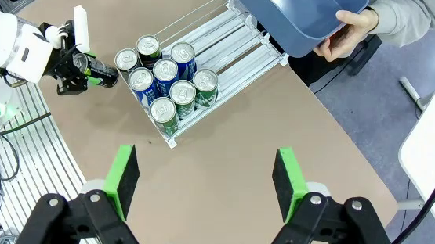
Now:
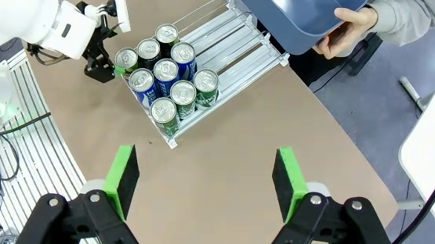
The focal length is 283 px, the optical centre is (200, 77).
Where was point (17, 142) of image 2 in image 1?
[17, 142]
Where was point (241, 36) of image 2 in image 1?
[241, 36]
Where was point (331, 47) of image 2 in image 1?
[333, 49]
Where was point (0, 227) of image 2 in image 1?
[0, 227]
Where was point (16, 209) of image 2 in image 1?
[16, 209]
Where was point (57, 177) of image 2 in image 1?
[57, 177]
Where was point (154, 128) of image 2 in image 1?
[154, 128]
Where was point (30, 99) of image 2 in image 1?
[31, 99]
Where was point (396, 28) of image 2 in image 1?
[396, 30]
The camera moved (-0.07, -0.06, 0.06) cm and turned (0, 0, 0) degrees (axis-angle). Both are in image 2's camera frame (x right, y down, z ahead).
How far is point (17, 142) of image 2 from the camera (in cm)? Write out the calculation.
Match in image 1: (17, 142)
Lens distortion: too large to triangulate
Depth ≈ 76.7 cm
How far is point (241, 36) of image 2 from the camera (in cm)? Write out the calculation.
Match in image 1: (241, 36)
Lens distortion: small
With the camera's turn undone = (241, 36) rotated by (0, 0, 0) degrees = (241, 36)
Shift in x = 241 - 241 = 0 px, too small to triangulate
Depth ≈ 76.3 cm
